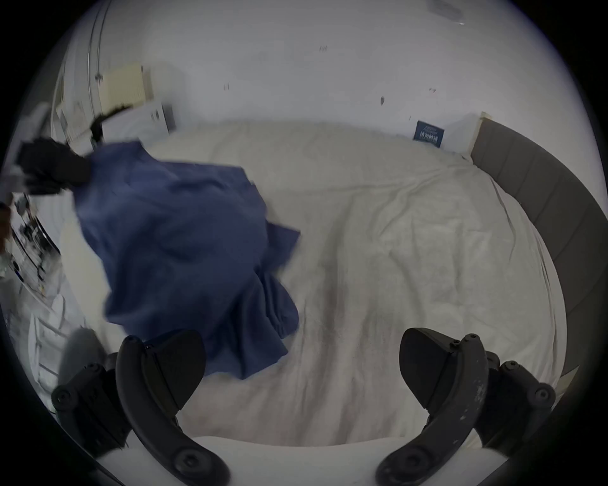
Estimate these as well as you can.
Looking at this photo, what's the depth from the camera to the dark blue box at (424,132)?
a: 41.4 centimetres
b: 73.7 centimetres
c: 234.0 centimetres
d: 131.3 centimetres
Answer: b
